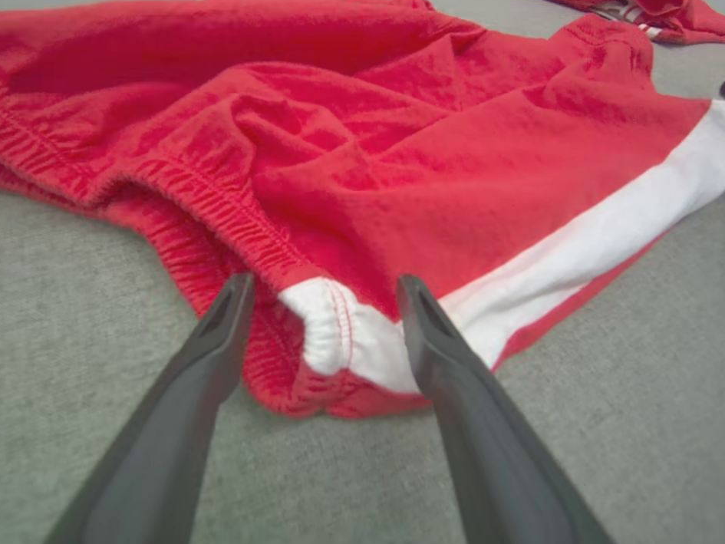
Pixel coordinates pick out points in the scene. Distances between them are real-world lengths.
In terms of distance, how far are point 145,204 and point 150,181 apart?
13mm

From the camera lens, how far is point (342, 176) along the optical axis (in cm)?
12.6

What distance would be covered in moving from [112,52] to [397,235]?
128 mm

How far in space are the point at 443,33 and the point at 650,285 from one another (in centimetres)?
15.7

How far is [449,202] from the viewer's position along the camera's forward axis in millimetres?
130

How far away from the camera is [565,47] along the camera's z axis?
221mm

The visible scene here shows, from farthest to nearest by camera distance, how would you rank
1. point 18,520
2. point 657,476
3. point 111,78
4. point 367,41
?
point 367,41
point 111,78
point 657,476
point 18,520

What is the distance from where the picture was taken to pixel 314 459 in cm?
10.7

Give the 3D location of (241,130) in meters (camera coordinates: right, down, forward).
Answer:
(-0.041, -0.048, 0.124)

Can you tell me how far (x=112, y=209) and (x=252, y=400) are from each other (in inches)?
3.13

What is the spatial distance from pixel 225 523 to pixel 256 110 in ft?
0.422

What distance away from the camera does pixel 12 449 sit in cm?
9.3

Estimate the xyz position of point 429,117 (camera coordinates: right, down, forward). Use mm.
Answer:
(31, -73, 176)

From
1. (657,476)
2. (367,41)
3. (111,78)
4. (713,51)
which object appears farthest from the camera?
(713,51)

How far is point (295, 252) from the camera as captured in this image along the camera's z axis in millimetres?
111

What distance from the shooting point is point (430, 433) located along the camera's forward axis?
0.117 metres

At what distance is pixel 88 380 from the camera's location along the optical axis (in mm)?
105

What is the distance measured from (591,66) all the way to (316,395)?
0.235 meters

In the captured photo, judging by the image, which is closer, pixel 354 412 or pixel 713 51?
pixel 354 412

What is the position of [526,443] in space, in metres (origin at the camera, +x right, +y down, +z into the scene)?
(0.027, 0.028, 0.063)

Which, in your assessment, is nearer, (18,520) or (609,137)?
(18,520)

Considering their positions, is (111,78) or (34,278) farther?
(111,78)

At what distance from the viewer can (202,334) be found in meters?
0.080
